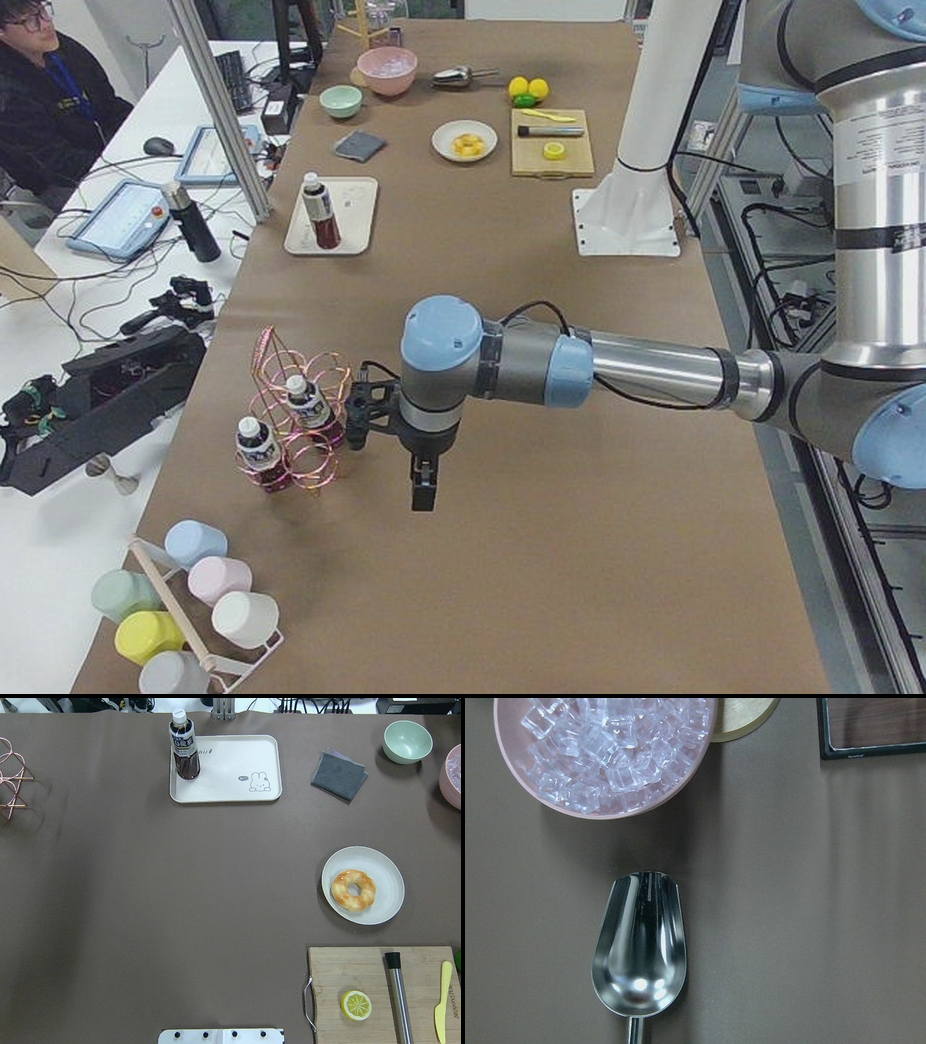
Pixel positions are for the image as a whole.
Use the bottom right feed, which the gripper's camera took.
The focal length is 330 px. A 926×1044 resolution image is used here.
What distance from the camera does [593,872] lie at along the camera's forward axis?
1.252ft

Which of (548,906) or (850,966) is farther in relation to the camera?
(548,906)

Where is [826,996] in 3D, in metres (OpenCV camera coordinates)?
(0.140, 0.137, 0.360)

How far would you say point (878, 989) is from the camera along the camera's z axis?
35.5 centimetres

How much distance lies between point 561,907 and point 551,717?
0.202 meters

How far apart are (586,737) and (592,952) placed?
22.8 cm

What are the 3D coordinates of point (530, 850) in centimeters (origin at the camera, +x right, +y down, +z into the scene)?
(-19.3, -2.2, 38.8)

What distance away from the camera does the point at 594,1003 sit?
1.246 feet

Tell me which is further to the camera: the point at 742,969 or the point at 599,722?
the point at 742,969

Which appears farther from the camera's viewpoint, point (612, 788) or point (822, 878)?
point (822, 878)

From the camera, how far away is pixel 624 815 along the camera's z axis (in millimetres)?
284

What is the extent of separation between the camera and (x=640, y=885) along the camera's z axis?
0.363 meters

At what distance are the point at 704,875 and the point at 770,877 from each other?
0.239ft

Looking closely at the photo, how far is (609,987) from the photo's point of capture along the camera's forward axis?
1.113 ft

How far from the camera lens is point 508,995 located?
388 millimetres

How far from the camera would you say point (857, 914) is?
1.174 ft

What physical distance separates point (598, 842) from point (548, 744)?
113 mm
